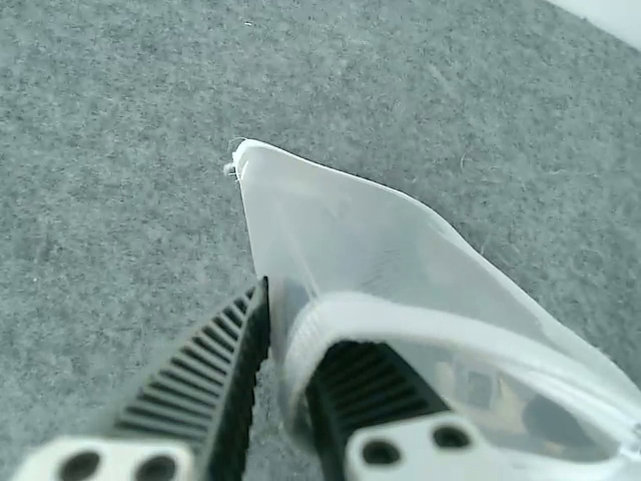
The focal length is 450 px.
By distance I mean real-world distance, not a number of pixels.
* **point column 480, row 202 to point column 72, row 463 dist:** 33 centimeters
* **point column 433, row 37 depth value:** 39 centimeters
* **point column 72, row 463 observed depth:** 7 centimeters
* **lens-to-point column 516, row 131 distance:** 38 centimeters
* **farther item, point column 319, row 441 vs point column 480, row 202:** point column 480, row 202
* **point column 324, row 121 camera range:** 34 centimeters
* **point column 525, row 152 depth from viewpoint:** 37 centimeters
